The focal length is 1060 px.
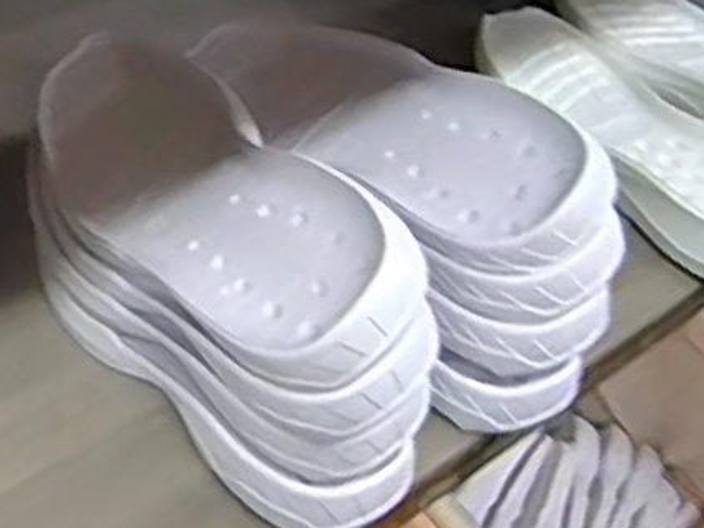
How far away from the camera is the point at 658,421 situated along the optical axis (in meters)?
1.37

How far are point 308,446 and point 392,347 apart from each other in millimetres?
66

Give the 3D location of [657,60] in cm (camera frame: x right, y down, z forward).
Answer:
(23.1, -15.5, 81.2)

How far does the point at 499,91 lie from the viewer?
1.833 ft

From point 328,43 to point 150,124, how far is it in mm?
132

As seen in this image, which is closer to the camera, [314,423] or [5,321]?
[314,423]

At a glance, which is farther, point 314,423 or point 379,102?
point 379,102

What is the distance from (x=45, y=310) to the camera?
22.23 inches

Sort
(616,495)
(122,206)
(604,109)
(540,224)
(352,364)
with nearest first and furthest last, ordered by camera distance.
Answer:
(352,364), (540,224), (122,206), (604,109), (616,495)

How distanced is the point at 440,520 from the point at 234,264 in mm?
557

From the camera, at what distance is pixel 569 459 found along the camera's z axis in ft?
4.25

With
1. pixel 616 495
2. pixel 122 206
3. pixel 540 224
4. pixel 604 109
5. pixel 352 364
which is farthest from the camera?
pixel 616 495

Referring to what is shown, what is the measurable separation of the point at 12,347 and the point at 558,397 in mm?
283

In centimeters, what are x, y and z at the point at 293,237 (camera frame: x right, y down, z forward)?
(-2.6, -1.2, 47.6)

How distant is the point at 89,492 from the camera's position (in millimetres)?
499

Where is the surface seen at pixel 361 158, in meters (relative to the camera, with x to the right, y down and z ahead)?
(0.005, -0.057, 0.577)

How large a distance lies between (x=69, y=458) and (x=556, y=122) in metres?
0.29

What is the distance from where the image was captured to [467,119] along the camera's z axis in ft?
1.84

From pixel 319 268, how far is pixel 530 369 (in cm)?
13.1

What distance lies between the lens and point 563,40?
0.80 metres

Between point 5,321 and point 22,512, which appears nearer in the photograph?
point 22,512

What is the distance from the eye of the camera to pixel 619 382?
4.570ft

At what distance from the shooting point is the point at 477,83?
0.57m
